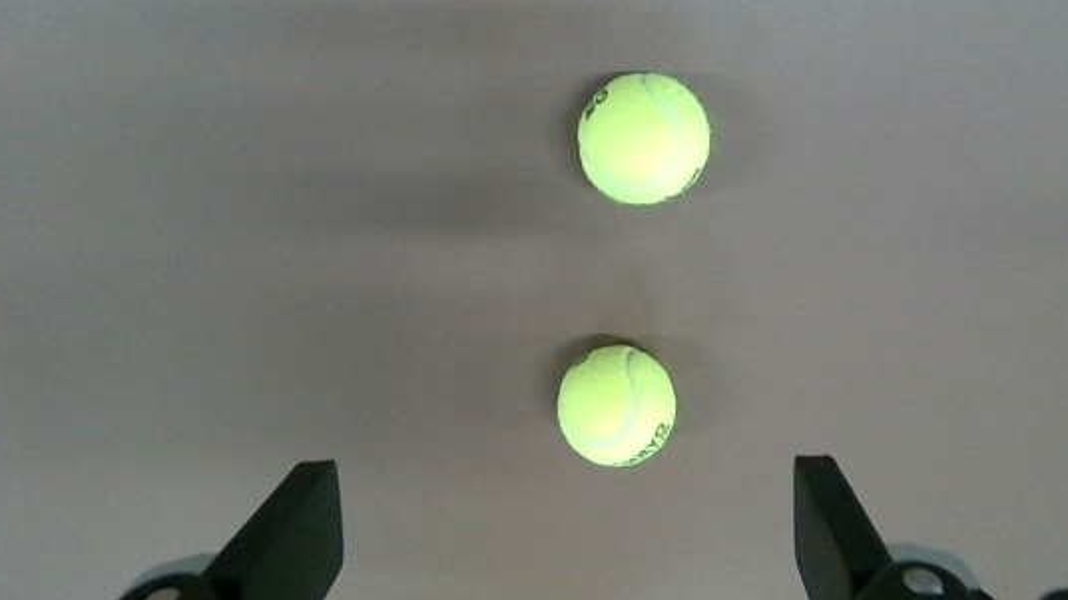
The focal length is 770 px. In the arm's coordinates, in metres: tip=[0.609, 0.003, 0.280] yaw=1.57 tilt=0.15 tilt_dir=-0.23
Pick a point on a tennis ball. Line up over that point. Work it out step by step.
Tennis ball: pixel (642, 128)
Where the gripper would land: (608, 191)
Gap right in the image ~ 0.017 m
Gap up in the image ~ 0.033 m
Image right, in the arm's axes = (cos(yaw), sin(yaw)) = (cos(1.57), sin(1.57)) = (0.001, 1.000)
Image up, in the arm's axes = (-sin(yaw), cos(yaw)) = (-1.000, 0.001)
Move = gap right * image right + gap up * image up = 0.017 * (0.001, 1.000) + 0.033 * (-1.000, 0.001) = (-0.033, 0.017) m
Target = tip + move = (0.609, 0.003) + (-0.033, 0.017) = (0.576, 0.020) m
Length of the move = sqrt((-0.033)**2 + 0.017**2) = 0.037 m
Already lined up (within 0.02 m)? 0.037 >= 0.02, so no
